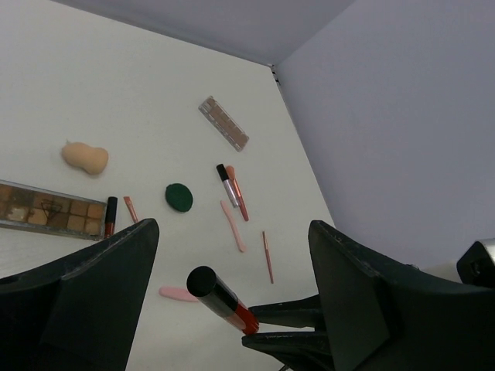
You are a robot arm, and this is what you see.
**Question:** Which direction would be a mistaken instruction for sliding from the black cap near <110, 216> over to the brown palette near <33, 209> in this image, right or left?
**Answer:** right

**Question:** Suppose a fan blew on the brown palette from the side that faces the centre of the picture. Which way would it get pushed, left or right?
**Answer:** left

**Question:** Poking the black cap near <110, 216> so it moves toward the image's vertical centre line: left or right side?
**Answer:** left

